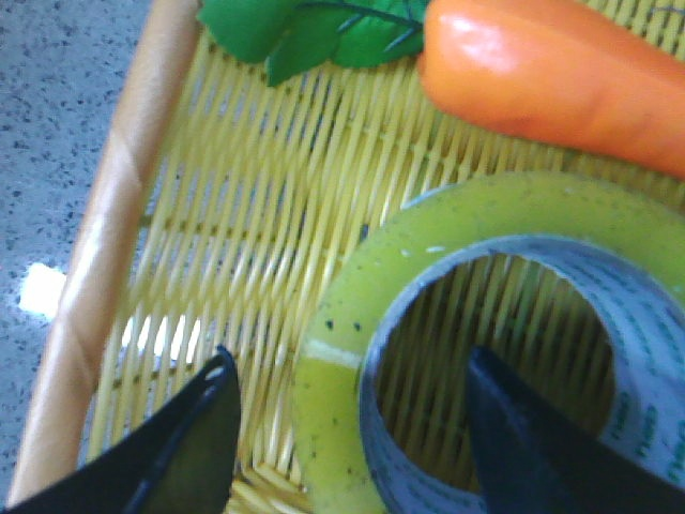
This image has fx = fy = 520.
Query: Is the carrot near (541, 70) down or up from the tape near (610, 240), going by the image?
[A] up
[B] down
Result: A
Query: In the photo, does the carrot near (541, 70) sit to the right or to the left of the fingertips?
[A] left
[B] right
Result: B
Query: Is the tape near (610, 240) to the right of the robot's fingers?
[A] Yes
[B] No
Result: A
